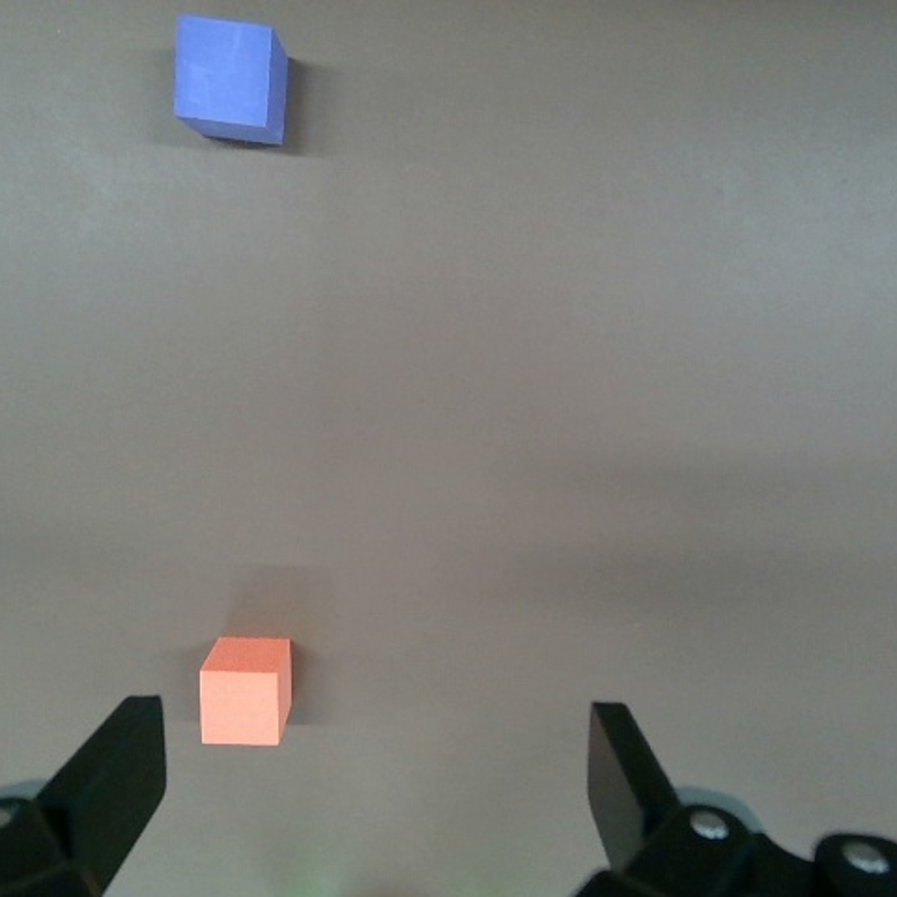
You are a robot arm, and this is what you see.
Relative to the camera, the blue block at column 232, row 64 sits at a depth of 17.9 in.
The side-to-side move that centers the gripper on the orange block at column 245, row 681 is 5.1 in left.
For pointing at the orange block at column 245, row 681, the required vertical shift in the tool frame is down.
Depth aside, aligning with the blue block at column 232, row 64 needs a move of 4.4 in left and 10.6 in up.
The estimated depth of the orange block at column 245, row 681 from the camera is 21.9 in.
